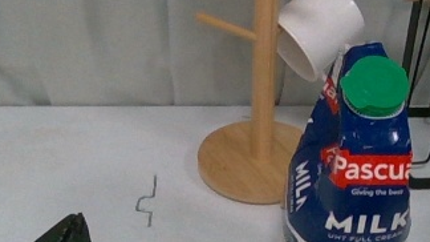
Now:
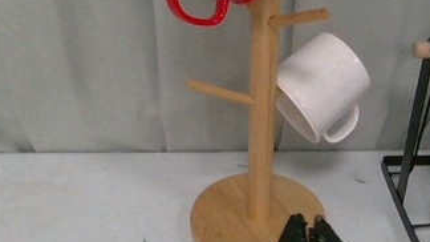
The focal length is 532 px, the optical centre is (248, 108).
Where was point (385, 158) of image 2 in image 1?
hidden
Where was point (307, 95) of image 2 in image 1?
[306, 32]
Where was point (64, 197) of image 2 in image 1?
[79, 141]
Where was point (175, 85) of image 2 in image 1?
[184, 36]
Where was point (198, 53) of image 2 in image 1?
[205, 4]
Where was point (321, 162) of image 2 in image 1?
hidden
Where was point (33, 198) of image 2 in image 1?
[51, 142]
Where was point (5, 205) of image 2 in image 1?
[25, 148]
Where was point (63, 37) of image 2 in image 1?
out of view
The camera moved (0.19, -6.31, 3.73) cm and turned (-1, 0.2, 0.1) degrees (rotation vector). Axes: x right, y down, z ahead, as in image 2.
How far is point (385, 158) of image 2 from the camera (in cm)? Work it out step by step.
Same point in image 1: hidden, so can't triangulate
Depth by eye ≈ 57.2 cm
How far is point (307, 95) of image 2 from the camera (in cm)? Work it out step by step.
Same point in image 1: (306, 32)
Lens distortion: small
Without the rotation = (306, 32) rotated by (1, -0.2, -0.1) degrees = (304, 22)
Disparity in y = 22 - 95 = -73 px
Pixels from centre = 22 - 108 = -86 px
Depth = (focal length × move down - pixels from centre × move ahead) / disparity = (532 × (-6.31) - (-86) × 3.73) / (-73) = (-3356.92 - (-320.78)) / (-73) = -3036.14 / (-73) = 41.6 cm
